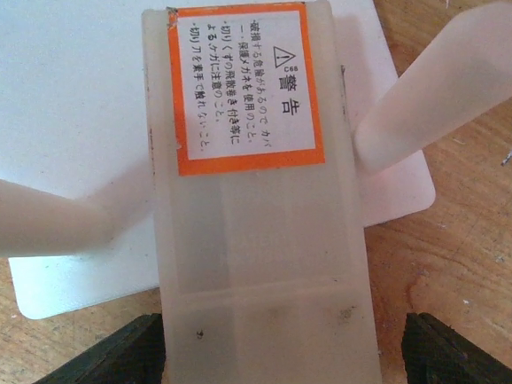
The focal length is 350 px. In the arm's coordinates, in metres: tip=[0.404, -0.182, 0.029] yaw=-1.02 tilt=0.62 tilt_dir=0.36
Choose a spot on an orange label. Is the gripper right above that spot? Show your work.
Orange label: pixel (246, 108)
Where the gripper would land: (284, 331)
Error right in the image ≈ -0.012 m
Error up in the image ≈ 0.054 m
Image right, in the arm's axes = (cos(yaw), sin(yaw)) = (cos(-1.02), sin(-1.02)) = (0.523, -0.852)
Image up, in the arm's axes = (-sin(yaw), cos(yaw)) = (0.852, 0.523)
Move = error right × image right + error up × image up = -0.012 × (0.523, -0.852) + 0.054 × (0.852, 0.523) = (0.040, 0.038) m
New position = tip + move = (0.404, -0.182) + (0.040, 0.038) = (0.444, -0.144) m
Distance to move = √(0.040² + 0.038²) = 0.055 m
Lined up (within 0.02 m)? 0.055 ≥ 0.02, so no
